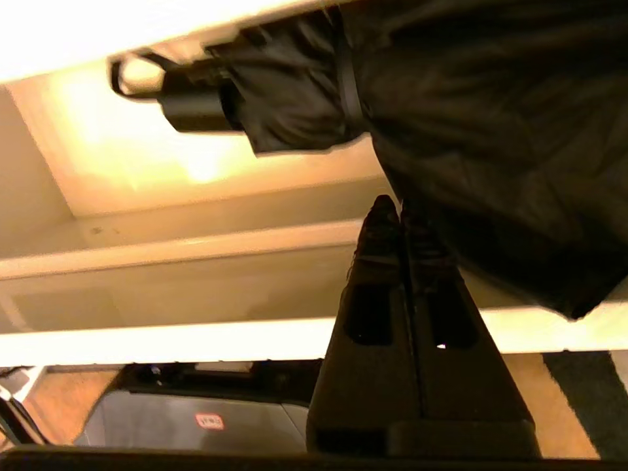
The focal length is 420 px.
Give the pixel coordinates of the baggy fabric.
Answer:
(512, 131)

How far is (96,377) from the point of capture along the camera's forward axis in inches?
34.22

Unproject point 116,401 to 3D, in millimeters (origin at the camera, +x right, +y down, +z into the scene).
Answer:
(-217, 183, 489)

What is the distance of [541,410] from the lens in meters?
0.622

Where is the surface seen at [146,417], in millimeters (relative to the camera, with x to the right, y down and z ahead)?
(-185, 203, 490)

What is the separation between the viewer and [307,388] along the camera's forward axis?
0.433m

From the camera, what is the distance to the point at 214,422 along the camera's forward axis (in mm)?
462

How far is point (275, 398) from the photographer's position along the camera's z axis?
1.403ft

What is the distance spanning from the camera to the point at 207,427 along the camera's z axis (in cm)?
47.0

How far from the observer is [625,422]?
0.587 meters

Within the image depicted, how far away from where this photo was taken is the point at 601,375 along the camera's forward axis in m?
0.568
